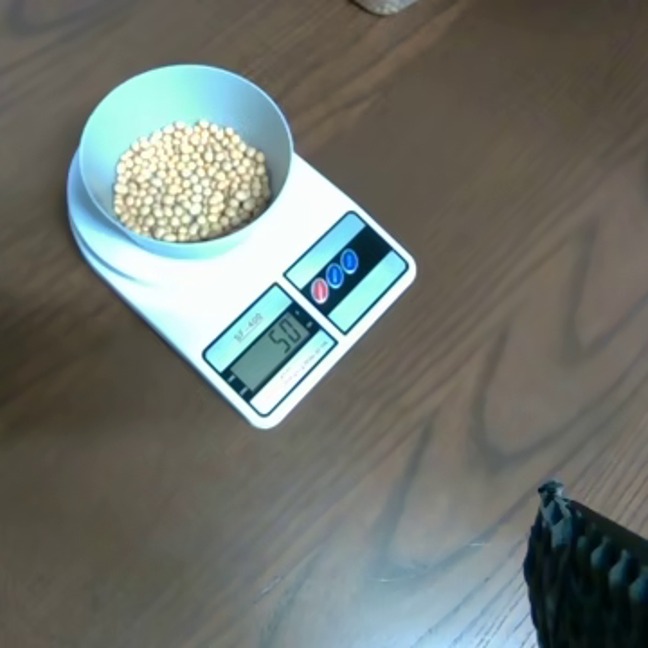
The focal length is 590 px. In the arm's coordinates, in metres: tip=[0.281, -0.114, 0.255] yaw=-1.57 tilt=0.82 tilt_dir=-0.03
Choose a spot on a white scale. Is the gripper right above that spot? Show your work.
White scale: pixel (261, 312)
Going straight down, the gripper lands at: (242, 541)
Gap right in the picture ≈ 0.009 m
Gap up in the picture ≈ 0.134 m
Picture right, in the arm's axes = (cos(yaw), sin(yaw)) = (cos(-1.57), sin(-1.57)) = (0.001, -1.000)
Picture up, in the arm's axes = (-sin(yaw), cos(yaw)) = (1.000, 0.001)
Move = gap right * picture right + gap up * picture up = 0.009 * (0.001, -1.000) + 0.134 * (1.000, 0.001) = (0.134, -0.009) m
Target = tip + move = (0.281, -0.114) + (0.134, -0.009) = (0.415, -0.123) m
Length of the move = sqrt(0.134^2 + (-0.009)^2) = 0.134 m
Lined up (within 0.02 m)? 0.134 >= 0.02, so no
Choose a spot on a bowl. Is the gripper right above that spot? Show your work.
Bowl: pixel (182, 92)
Going straight down, the gripper lands at: (242, 541)
Gap right in the picture ≈ -0.041 m
Gap up in the picture ≈ 0.254 m
Picture right, in the arm's axes = (cos(yaw), sin(yaw)) = (cos(-1.57), sin(-1.57)) = (0.001, -1.000)
Picture up, in the arm's axes = (-sin(yaw), cos(yaw)) = (1.000, 0.001)
Move = gap right * picture right + gap up * picture up = -0.041 * (0.001, -1.000) + 0.254 * (1.000, 0.001) = (0.254, 0.041) m
Target = tip + move = (0.281, -0.114) + (0.254, 0.041) = (0.535, -0.073) m
Length of the move = sqrt(0.254^2 + 0.041^2) = 0.257 m
Lined up (within 0.02 m)? 0.257 >= 0.02, so no
